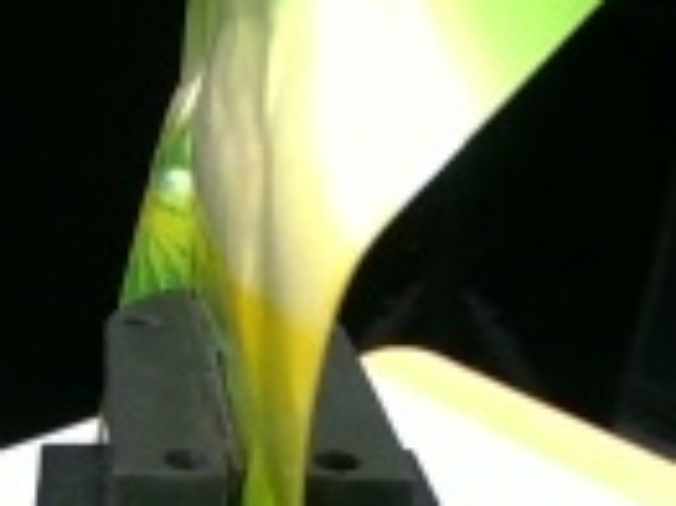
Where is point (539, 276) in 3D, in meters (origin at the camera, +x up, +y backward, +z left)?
(-0.034, -1.595, -0.262)

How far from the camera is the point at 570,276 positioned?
1.557 m

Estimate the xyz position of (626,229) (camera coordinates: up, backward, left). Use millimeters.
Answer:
(25, -1478, -345)

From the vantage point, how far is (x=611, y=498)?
522mm

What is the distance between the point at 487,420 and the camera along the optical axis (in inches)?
23.08

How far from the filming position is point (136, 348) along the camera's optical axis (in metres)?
0.098

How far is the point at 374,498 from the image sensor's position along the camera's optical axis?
79 mm

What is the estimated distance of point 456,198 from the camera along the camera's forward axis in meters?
1.565

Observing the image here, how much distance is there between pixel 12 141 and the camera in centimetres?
119.7

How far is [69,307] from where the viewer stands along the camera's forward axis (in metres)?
1.296

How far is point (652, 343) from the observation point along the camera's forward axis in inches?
59.09

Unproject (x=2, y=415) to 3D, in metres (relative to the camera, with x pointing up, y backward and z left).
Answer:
(-0.191, -1.274, 0.394)
